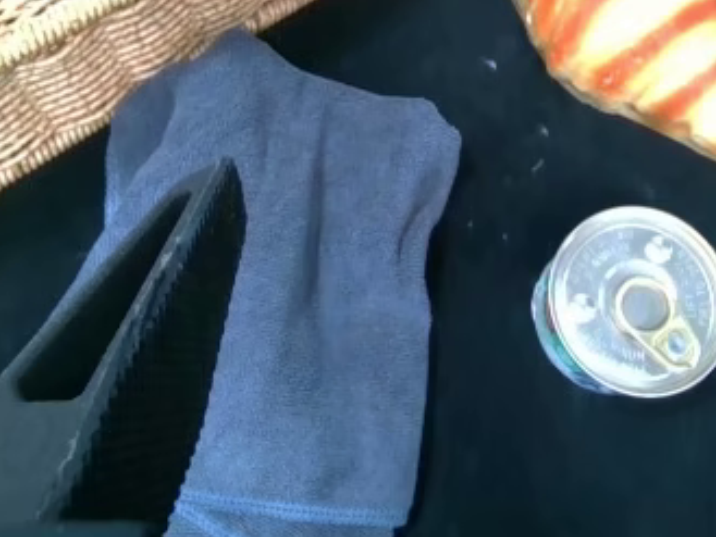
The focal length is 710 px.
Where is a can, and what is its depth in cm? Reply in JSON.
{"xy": [630, 294], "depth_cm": 24.5}
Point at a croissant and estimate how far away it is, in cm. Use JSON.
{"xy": [640, 44], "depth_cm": 27.8}
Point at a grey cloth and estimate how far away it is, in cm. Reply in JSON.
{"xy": [297, 492], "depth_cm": 23.1}
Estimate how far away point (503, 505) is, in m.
0.250
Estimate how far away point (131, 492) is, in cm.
7.8
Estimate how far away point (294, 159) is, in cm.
26.1
